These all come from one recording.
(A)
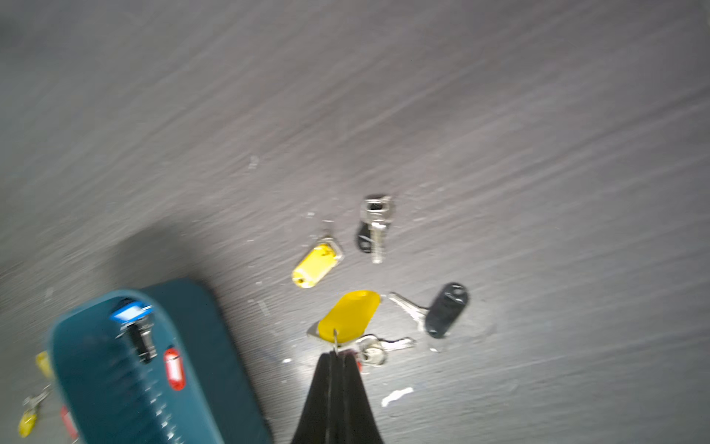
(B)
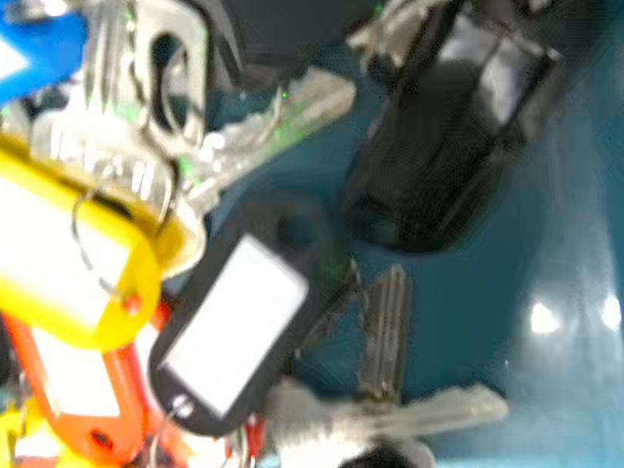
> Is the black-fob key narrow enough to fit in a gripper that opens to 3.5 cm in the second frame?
Yes
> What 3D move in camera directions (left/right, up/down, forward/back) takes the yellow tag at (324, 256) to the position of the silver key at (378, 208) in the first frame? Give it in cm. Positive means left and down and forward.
(-5, -4, -1)
